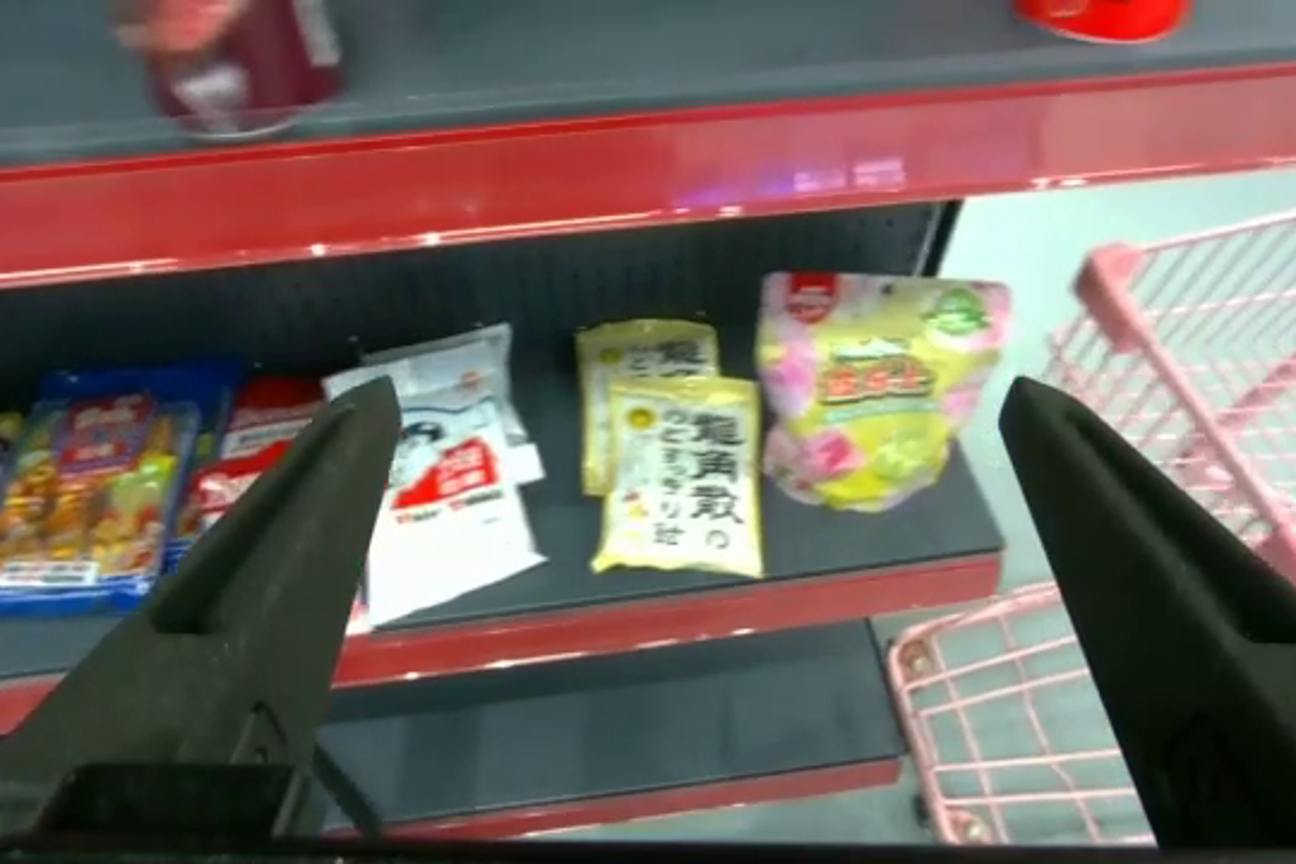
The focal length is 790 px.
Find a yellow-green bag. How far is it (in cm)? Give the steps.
Location: (879, 387)
Opposite edges: (764, 388), (975, 399)
Size in pixels = sqrt((975 - 764)^2 + (399 - 388)^2) = 211 px
Physical size: about 15.8 cm
Depth = focal length * physical size / size in pixels = 790 * 15.8 / 211 = 59.2 cm
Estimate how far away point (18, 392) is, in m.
0.748
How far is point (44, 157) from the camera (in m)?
0.278
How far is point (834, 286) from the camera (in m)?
0.569
